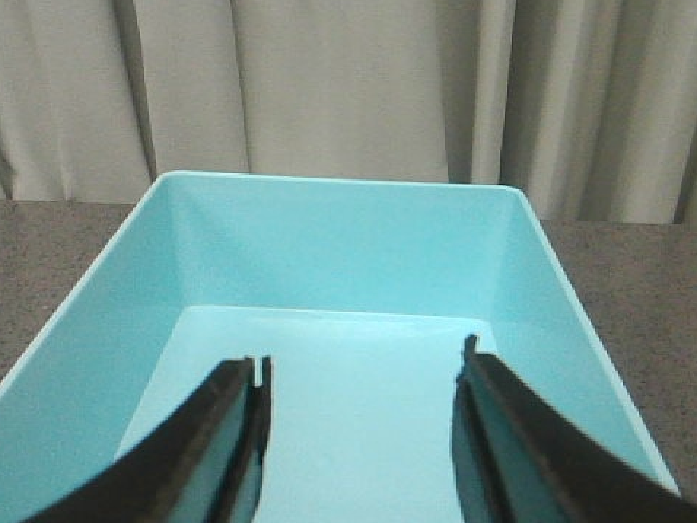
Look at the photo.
* **front-most of point x=356, y=507, point x=439, y=128:** point x=356, y=507
* **point x=271, y=245 z distance from camera:** 49 cm
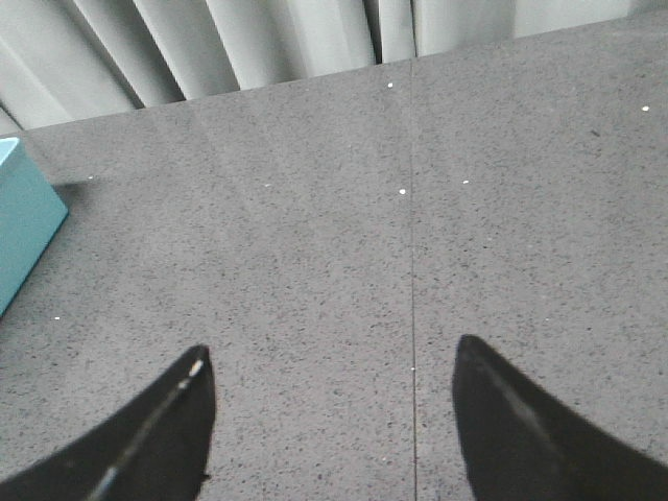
* **front-most of point x=209, y=254, point x=349, y=355:** point x=349, y=355
* **point x=281, y=265 z distance from camera:** 47 cm
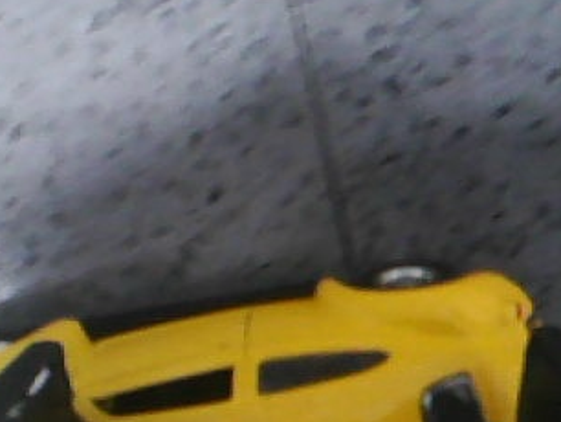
* **front-most of point x=327, y=147, point x=409, y=322:** point x=409, y=322
* **point x=39, y=191 z distance from camera:** 15 cm
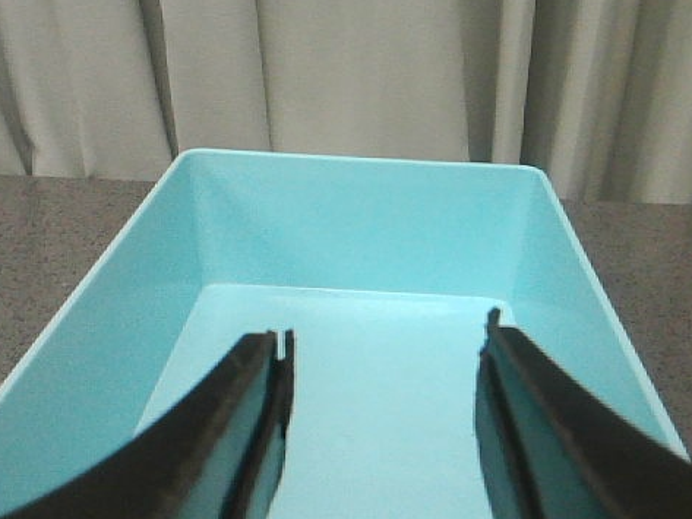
* **front-most of point x=419, y=2, point x=305, y=173:** point x=305, y=173
* **point x=117, y=217 z distance from camera:** 61 cm
